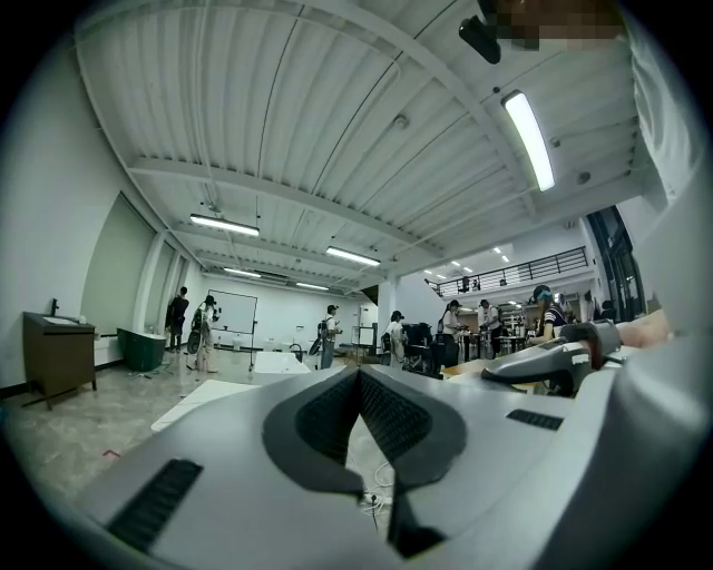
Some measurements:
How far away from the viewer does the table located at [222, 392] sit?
Approx. 0.78 m
